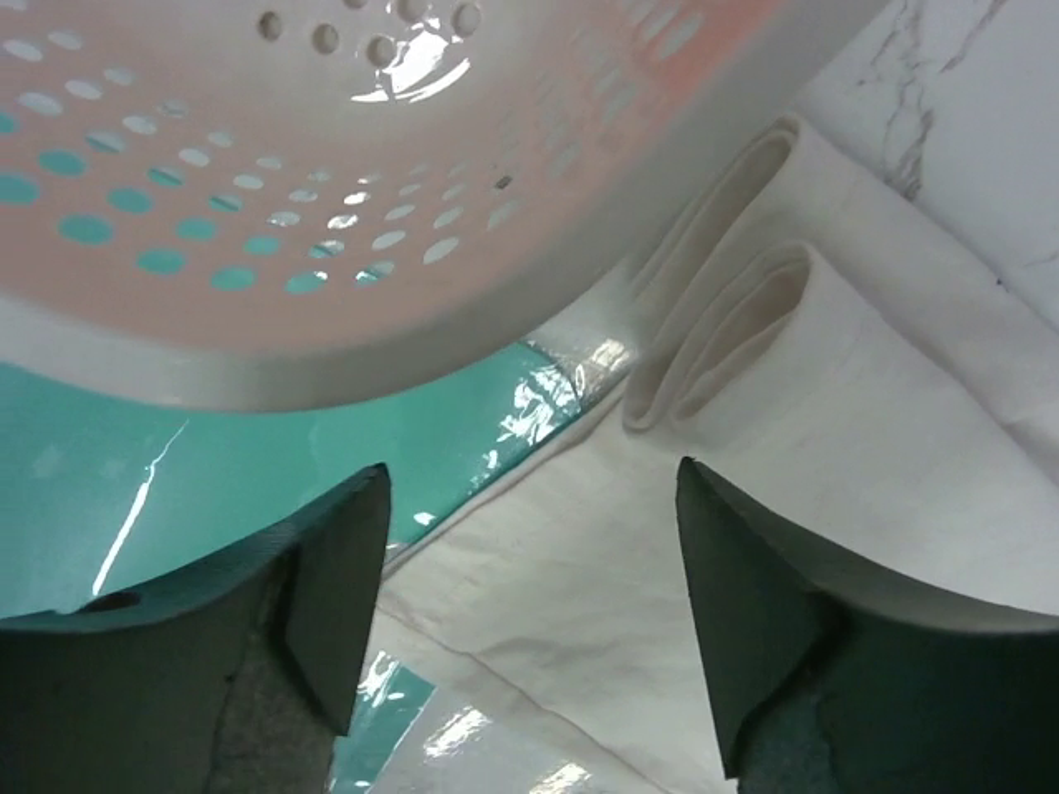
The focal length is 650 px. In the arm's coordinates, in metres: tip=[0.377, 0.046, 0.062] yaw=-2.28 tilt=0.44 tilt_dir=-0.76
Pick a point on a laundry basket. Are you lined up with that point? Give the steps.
Laundry basket: pixel (282, 205)
Spot straight below the gripper: (530, 394)
Error right in the image ≈ -0.049 m
Error up in the image ≈ 0.060 m
Image right, in the arm's axes = (cos(yaw), sin(yaw)) = (cos(-2.28), sin(-2.28)) = (-0.651, -0.759)
Image up, in the arm's axes = (-sin(yaw), cos(yaw)) = (0.759, -0.651)
Move = error right * image right + error up * image up = -0.049 * (-0.651, -0.759) + 0.060 * (0.759, -0.651) = (0.077, -0.002) m
Goal = tip + move = (0.377, 0.046) + (0.077, -0.002) = (0.454, 0.044) m
Length of the move = sqrt(0.077^2 + (-0.002)^2) = 0.077 m
Lined up (within 0.02 m)? 0.077 >= 0.02, so no
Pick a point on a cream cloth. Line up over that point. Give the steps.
Cream cloth: pixel (546, 607)
Spot straight below the gripper: (530, 394)
Error right in the image ≈ 0.005 m
Error up in the image ≈ -0.087 m
Image right, in the arm's axes = (cos(yaw), sin(yaw)) = (cos(-2.28), sin(-2.28)) = (-0.651, -0.759)
Image up, in the arm's axes = (-sin(yaw), cos(yaw)) = (0.759, -0.651)
Move = error right * image right + error up * image up = 0.005 * (-0.651, -0.759) + (-0.087) * (0.759, -0.651) = (-0.069, 0.053) m
Goal = tip + move = (0.377, 0.046) + (-0.069, 0.053) = (0.308, 0.099) m
Length of the move = sqrt((-0.069)^2 + 0.053^2) = 0.087 m
Lined up before moving (within 0.02 m)? 0.087 >= 0.02, so no
